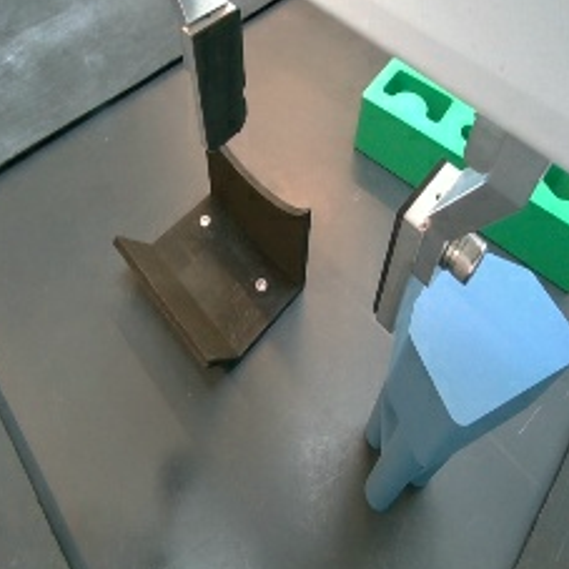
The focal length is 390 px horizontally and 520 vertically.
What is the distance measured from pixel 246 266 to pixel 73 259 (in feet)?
0.518

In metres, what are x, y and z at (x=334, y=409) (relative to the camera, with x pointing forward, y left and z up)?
(0.296, -0.038, -0.071)

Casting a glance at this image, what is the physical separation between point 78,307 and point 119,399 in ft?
0.259

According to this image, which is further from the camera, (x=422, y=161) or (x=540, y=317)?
(x=422, y=161)

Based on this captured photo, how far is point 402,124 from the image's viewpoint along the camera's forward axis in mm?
371

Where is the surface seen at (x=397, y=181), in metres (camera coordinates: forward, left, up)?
(0.404, -0.116, 0.080)

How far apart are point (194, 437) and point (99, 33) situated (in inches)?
14.27

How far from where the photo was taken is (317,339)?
0.322m

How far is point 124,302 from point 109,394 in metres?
0.064

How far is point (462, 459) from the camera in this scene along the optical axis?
283mm

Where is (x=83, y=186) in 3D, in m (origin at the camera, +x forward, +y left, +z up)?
(0.390, 0.202, 0.074)

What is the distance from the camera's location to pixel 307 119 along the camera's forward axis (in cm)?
44.4

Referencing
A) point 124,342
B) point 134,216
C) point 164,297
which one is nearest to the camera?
point 164,297

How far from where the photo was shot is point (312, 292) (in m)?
0.342

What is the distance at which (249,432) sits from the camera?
0.287 metres

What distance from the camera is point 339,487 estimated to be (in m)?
0.272

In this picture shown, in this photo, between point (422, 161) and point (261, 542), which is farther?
point (422, 161)

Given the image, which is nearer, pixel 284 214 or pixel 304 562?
pixel 304 562

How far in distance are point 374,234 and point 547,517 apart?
20.9 centimetres

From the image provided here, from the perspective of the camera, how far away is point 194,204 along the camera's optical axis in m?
0.383

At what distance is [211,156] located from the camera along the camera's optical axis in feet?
1.128

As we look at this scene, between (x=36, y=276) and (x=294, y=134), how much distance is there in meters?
0.275

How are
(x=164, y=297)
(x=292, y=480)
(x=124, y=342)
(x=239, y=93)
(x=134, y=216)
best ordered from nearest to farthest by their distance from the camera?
(x=239, y=93), (x=292, y=480), (x=164, y=297), (x=124, y=342), (x=134, y=216)
